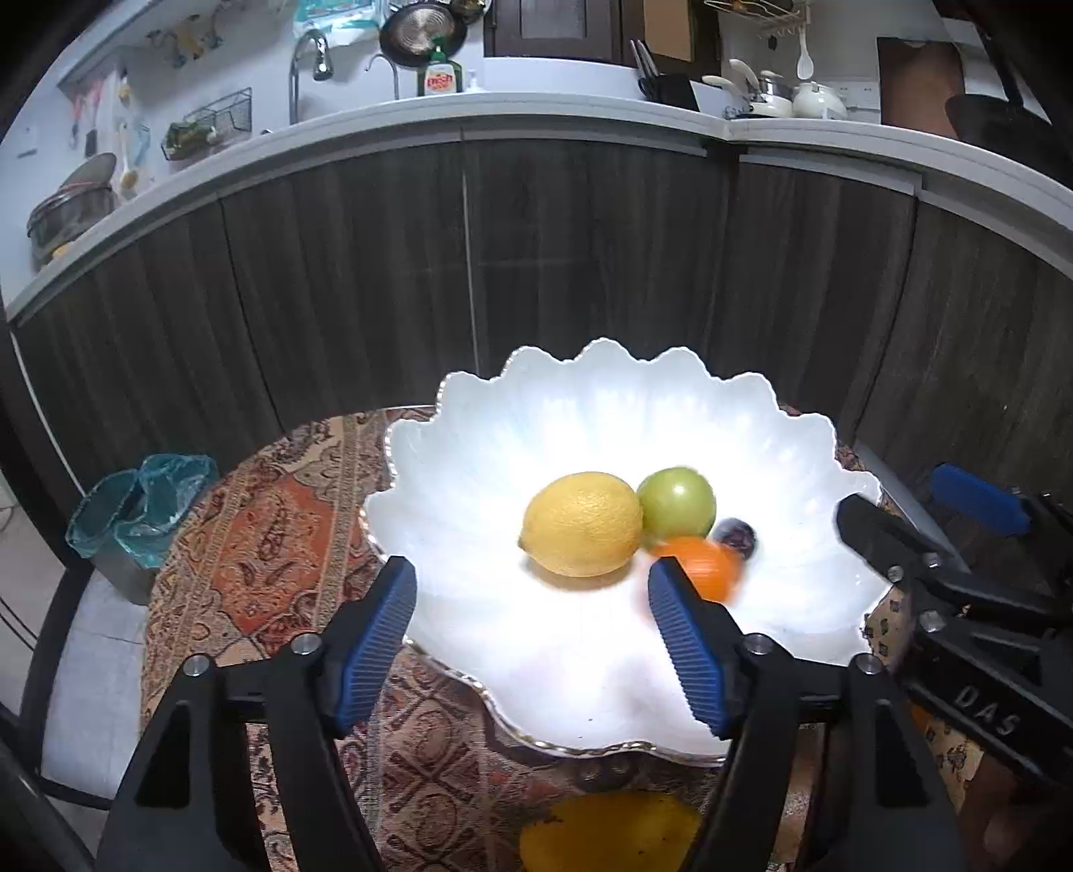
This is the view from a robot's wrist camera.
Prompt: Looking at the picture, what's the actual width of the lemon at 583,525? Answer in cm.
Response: 5.8 centimeters

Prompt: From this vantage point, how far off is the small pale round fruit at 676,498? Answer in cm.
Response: 20.6 centimeters

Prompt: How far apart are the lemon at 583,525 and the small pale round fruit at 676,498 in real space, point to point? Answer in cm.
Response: 5.6 centimeters

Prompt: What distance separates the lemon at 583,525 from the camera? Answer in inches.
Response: 7.4 inches

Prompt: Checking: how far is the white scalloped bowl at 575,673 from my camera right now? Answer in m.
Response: 0.173 meters

